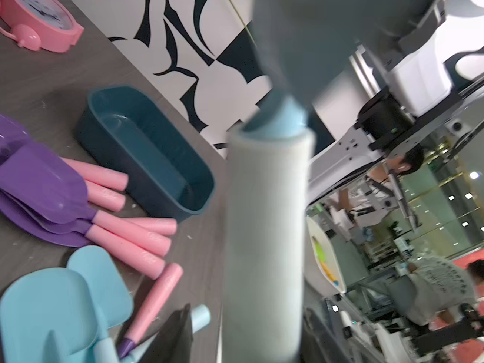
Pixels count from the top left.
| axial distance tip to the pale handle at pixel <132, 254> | 18.4 centimeters |
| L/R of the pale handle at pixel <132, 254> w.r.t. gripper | left |
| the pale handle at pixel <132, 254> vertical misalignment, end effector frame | down 13.2 centimeters |
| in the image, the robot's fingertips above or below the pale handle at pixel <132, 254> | below |
